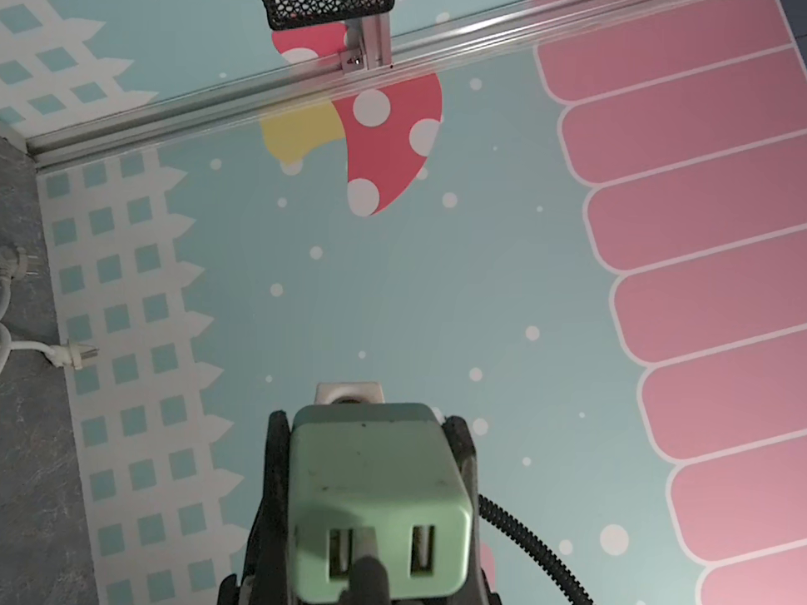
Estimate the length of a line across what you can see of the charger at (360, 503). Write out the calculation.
True size ≈ 4.1 cm
Endpoints: (288, 505), (474, 502)
Size in the image = √((474 - 288)² + (505 - 502)²) = 186 px
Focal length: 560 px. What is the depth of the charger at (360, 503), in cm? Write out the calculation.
Depth = focal length × true size / size in the image = 560 × 4.1 / 186 = 12.3 cm
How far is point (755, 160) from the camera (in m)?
0.653
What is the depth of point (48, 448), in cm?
56.0
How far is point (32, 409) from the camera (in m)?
0.549
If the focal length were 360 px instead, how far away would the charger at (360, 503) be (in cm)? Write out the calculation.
Depth = focal length × true size / size in the image = 360 × 4.1 / 186 = 7.9 cm
